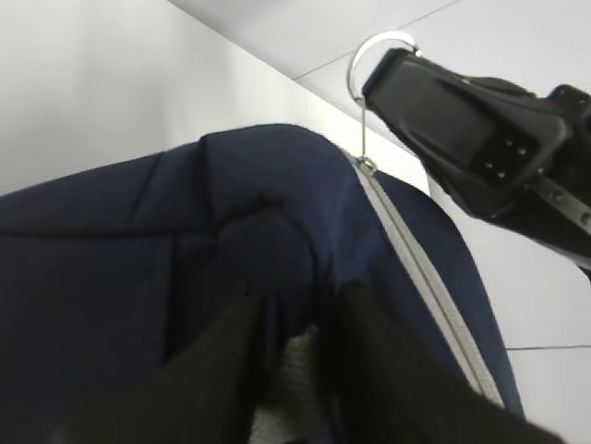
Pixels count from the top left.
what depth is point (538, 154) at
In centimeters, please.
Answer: Depth: 18.0 centimeters.
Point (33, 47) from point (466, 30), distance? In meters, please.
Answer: I'd say 0.403 meters.
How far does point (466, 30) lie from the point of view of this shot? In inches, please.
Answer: Roughly 18.9 inches from the viewpoint.
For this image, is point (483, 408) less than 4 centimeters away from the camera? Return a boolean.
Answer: False
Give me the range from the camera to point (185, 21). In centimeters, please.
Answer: That's 44.0 centimeters.
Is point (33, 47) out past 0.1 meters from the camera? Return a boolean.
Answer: True
